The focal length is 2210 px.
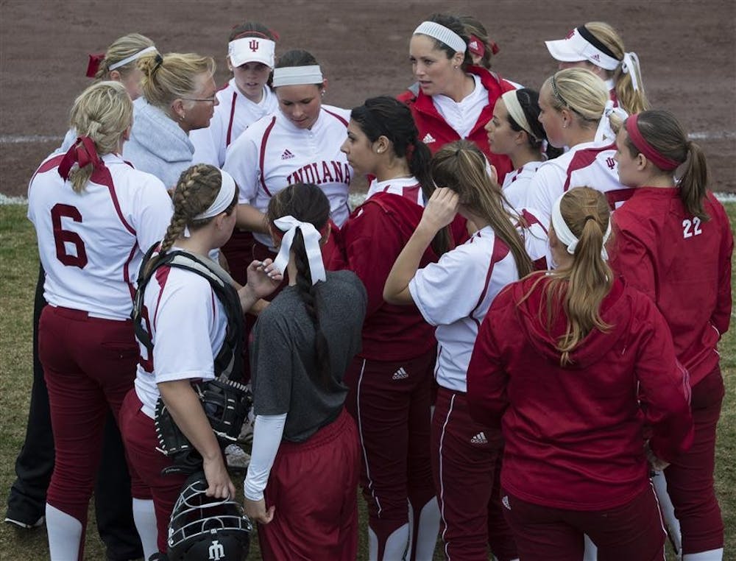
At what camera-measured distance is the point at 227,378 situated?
6.94 meters

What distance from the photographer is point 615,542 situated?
6.43 meters

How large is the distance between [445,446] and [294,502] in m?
0.93

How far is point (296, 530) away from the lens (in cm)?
680

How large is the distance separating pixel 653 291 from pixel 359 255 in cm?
122

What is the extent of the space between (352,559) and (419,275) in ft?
3.12

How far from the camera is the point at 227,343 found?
22.8 ft

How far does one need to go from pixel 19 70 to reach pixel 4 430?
13680 millimetres

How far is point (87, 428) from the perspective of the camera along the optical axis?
8.23 m

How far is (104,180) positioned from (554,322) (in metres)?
2.13

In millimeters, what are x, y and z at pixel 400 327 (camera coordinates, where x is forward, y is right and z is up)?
(8148, 118, -175)

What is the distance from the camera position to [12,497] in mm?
9641

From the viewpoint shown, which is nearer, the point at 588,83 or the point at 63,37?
the point at 588,83

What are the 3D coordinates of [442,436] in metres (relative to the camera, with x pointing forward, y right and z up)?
(7.54, 0.25, -0.53)

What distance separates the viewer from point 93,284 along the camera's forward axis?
782 cm

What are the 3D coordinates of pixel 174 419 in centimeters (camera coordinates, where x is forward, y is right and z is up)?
(671, -59, -42)

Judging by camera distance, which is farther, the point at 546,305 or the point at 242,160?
the point at 242,160

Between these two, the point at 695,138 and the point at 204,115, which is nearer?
the point at 204,115

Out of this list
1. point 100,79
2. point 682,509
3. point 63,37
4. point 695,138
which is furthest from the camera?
point 63,37

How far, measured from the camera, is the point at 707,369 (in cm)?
755

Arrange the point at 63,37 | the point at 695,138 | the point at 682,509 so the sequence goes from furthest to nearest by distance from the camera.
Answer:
the point at 63,37
the point at 695,138
the point at 682,509

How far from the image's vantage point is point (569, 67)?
969 cm

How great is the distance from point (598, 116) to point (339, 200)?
167cm
